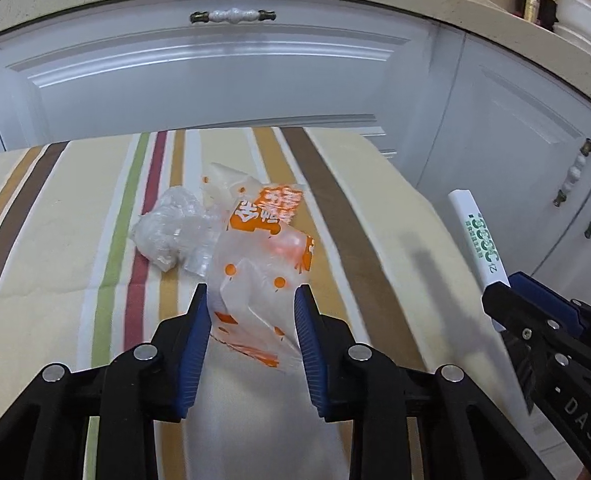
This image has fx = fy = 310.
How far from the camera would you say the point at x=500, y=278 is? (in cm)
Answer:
14.9 cm
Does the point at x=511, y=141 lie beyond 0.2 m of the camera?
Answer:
yes
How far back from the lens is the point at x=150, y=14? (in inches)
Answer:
11.6 in
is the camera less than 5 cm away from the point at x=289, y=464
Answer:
no
